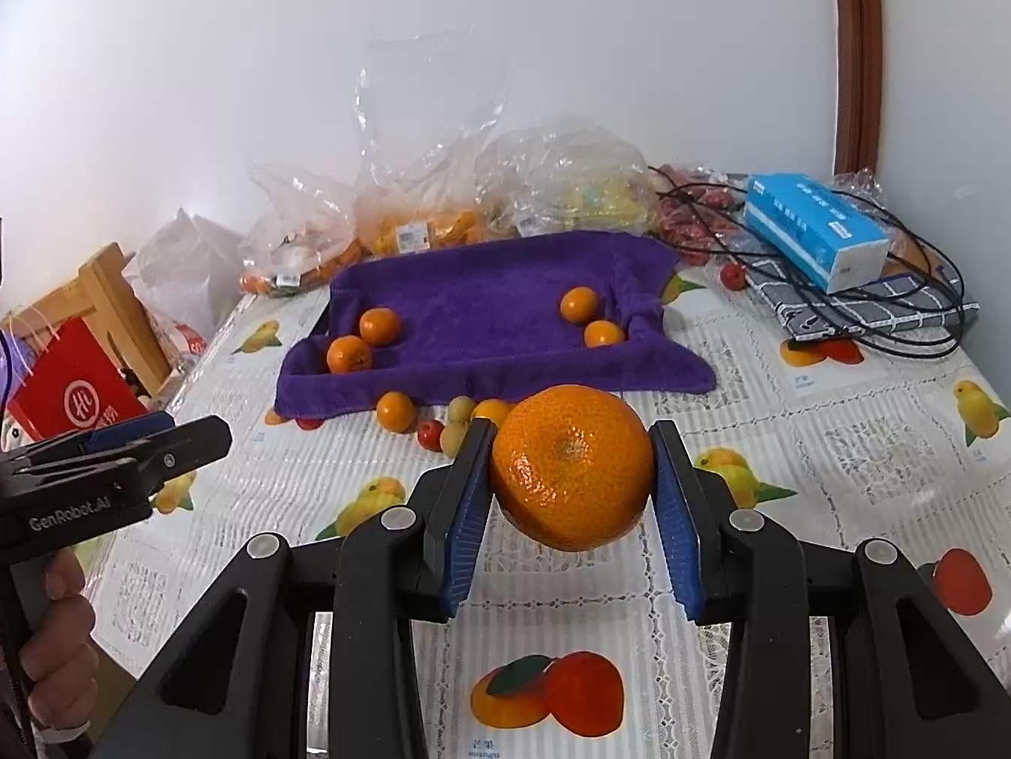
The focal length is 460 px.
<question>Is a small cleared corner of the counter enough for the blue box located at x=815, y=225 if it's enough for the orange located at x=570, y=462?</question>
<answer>no</answer>
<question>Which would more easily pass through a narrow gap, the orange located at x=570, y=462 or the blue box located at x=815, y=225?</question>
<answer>the orange</answer>
